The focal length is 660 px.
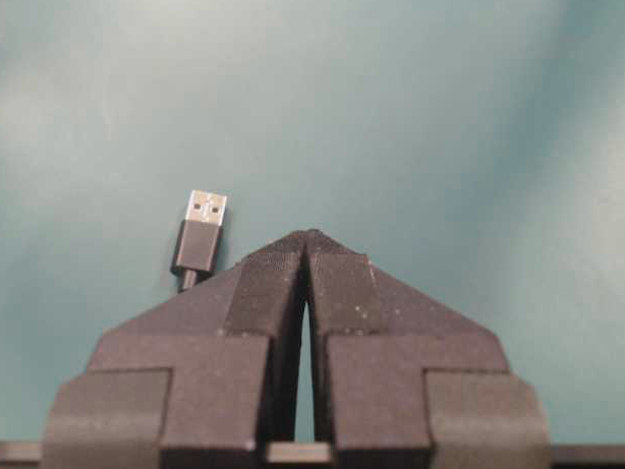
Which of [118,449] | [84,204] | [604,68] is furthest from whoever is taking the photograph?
[604,68]

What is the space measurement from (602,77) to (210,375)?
0.730 ft

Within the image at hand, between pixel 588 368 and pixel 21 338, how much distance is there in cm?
17.0

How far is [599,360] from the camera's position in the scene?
20.8 cm

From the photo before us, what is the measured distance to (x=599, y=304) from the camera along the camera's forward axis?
0.21m

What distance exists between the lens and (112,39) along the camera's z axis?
22.4cm

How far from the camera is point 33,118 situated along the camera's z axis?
0.21m

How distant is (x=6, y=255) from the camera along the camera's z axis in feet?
0.63

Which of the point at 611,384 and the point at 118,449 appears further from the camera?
the point at 611,384

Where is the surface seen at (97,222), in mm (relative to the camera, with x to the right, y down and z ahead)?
(-65, -4, 200)

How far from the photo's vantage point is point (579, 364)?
8.16 inches

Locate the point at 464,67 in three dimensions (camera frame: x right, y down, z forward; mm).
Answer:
(55, -61, 242)

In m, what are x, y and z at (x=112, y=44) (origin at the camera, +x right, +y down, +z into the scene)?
(-0.067, -0.064, 0.223)

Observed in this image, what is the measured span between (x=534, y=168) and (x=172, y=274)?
5.12 inches

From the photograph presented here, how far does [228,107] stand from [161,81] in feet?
0.08

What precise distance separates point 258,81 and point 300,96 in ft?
0.05

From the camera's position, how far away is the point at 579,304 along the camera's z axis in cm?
21.5

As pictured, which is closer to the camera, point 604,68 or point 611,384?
point 611,384

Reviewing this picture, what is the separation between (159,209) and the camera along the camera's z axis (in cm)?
20.4

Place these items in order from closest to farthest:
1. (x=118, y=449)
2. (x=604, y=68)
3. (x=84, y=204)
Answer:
(x=118, y=449)
(x=84, y=204)
(x=604, y=68)

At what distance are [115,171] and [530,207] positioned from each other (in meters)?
0.14

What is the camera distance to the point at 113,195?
203 millimetres

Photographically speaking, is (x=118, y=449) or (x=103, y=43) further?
(x=103, y=43)
